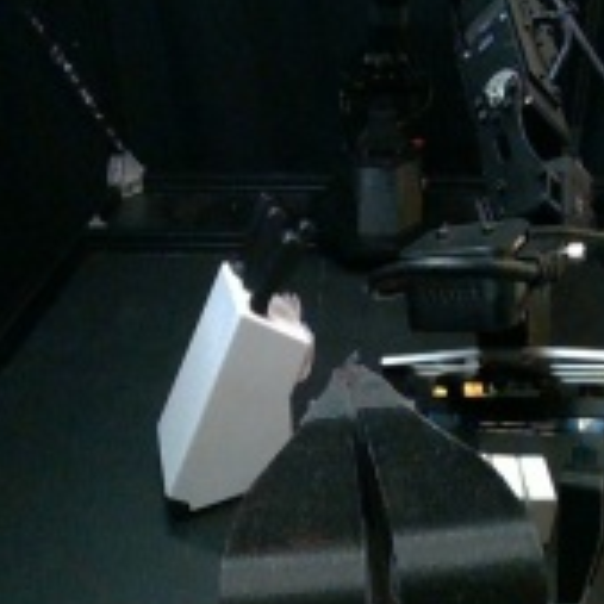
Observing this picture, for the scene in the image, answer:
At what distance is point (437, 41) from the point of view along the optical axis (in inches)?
35.23

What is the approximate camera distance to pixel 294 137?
1007 millimetres

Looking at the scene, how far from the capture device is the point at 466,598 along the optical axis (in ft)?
0.22

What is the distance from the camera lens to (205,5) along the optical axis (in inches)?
37.39

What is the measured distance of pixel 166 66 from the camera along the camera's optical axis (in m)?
0.99

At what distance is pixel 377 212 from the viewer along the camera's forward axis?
2.473 feet

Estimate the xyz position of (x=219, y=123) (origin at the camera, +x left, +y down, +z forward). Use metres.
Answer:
(0.145, -0.240, 1.017)

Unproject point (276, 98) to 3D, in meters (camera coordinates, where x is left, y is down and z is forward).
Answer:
(0.042, -0.267, 0.987)

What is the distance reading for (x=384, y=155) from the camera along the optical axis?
0.74 metres

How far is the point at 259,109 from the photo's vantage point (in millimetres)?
996

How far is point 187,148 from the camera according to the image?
41.08 inches
